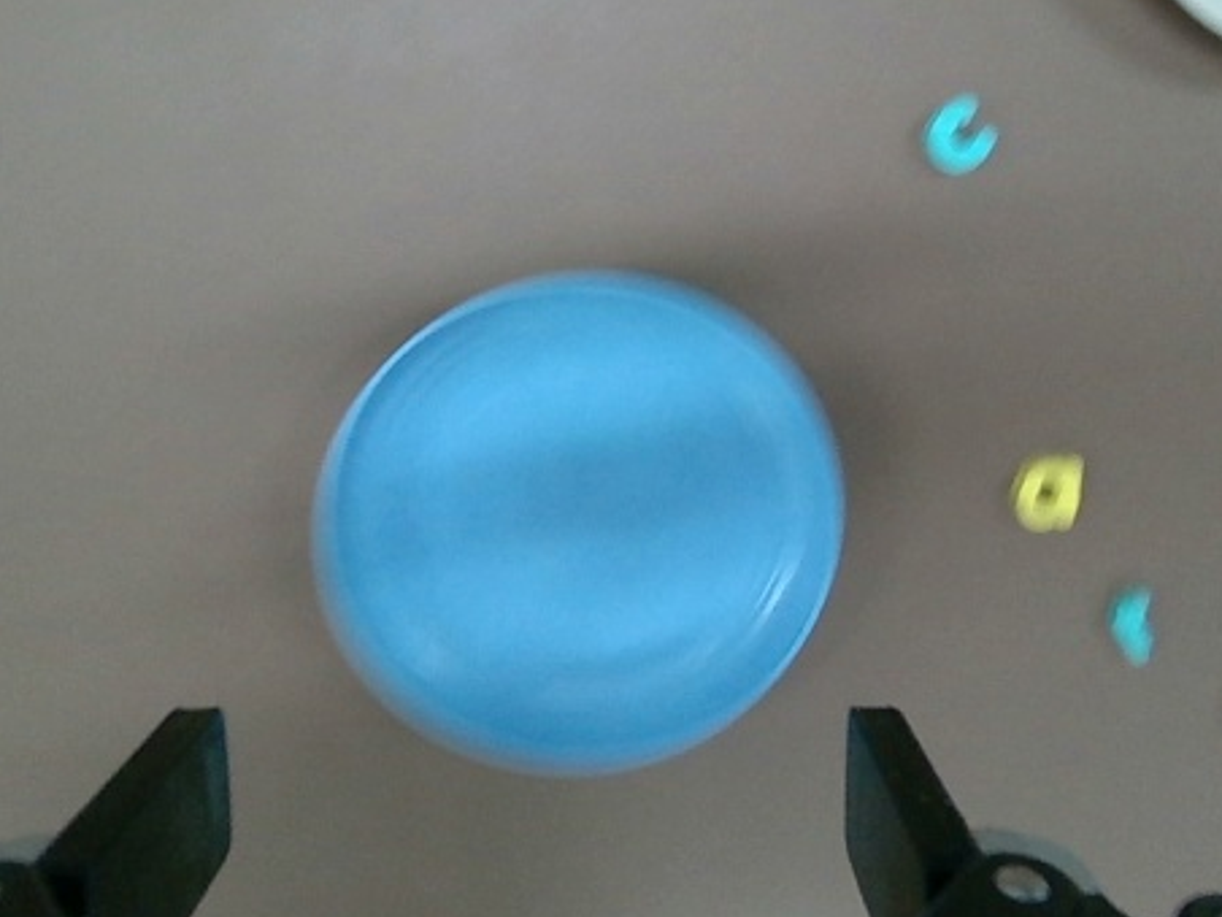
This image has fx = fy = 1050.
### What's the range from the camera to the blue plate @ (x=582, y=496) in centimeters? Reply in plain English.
The blue plate @ (x=582, y=496) has a depth from the camera of 41.6 cm.

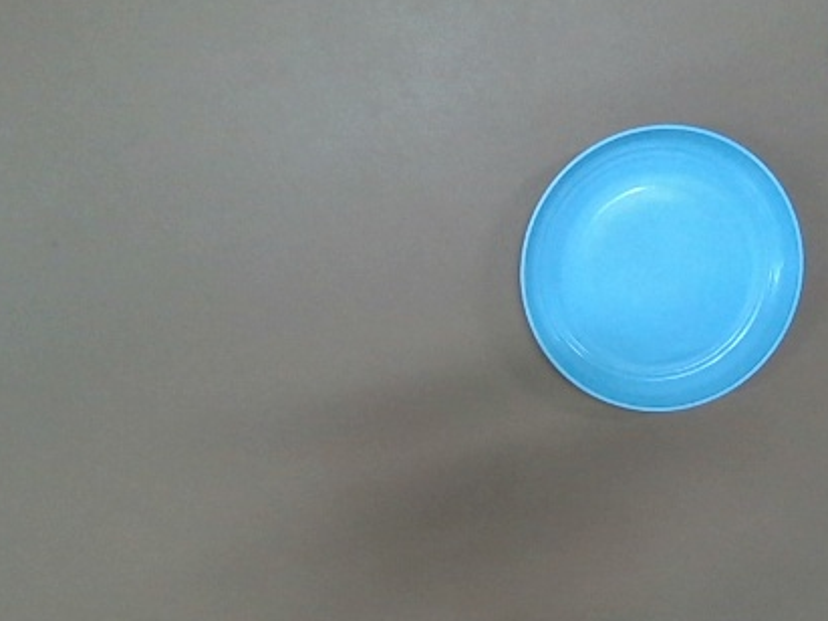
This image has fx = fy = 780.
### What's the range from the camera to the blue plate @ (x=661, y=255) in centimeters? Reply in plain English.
The blue plate @ (x=661, y=255) has a depth from the camera of 55.4 cm.

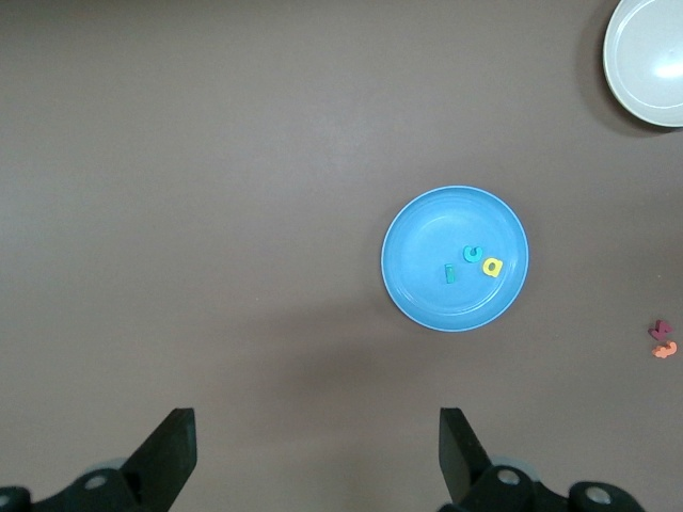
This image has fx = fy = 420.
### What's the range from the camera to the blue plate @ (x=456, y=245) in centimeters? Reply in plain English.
The blue plate @ (x=456, y=245) has a depth from the camera of 56.9 cm.

